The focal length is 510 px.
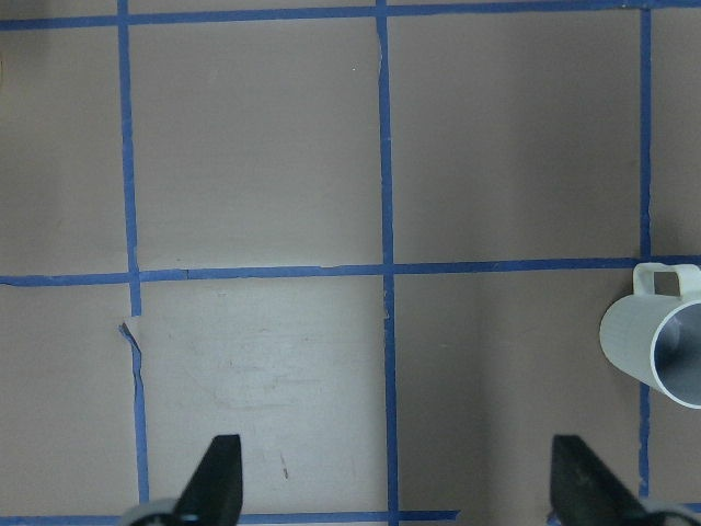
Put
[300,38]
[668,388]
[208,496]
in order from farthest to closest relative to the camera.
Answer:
[300,38], [668,388], [208,496]

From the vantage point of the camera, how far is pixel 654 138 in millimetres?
469

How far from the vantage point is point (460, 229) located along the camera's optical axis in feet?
1.559

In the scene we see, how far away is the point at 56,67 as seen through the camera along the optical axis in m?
0.471

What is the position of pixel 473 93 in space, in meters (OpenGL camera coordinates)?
(0.111, 0.158, -0.469)

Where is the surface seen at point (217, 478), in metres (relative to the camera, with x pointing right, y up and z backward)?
(-0.033, -0.051, -0.122)

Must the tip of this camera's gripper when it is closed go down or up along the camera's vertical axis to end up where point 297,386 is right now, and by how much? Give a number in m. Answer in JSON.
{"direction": "down", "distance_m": 0.058}

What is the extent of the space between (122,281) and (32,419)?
0.529 ft

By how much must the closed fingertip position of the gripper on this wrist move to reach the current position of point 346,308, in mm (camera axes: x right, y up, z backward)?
(-19, 16, -319)

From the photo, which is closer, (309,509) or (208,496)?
(208,496)

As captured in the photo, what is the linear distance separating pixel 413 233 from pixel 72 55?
0.358 meters

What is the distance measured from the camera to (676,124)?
0.469 metres

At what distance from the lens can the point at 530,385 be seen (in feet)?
1.579

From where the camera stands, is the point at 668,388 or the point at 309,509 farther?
the point at 309,509

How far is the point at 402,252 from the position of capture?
0.477 metres

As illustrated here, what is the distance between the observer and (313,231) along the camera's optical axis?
477 millimetres

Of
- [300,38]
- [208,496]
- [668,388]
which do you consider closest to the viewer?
[208,496]

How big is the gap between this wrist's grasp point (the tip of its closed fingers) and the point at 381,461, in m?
0.352

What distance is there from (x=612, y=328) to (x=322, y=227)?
10.87 inches

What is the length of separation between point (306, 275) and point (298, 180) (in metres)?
0.089

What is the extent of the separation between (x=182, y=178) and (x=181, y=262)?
79 mm

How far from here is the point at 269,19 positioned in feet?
1.532

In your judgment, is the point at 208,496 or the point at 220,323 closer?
the point at 208,496

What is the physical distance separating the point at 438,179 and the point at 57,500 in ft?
1.574

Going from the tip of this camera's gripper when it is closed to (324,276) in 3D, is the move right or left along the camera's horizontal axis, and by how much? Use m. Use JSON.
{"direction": "left", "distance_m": 0.039}

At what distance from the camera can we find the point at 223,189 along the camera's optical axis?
475mm

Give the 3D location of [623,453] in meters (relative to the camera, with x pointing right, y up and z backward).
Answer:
(0.258, -0.180, -0.484)
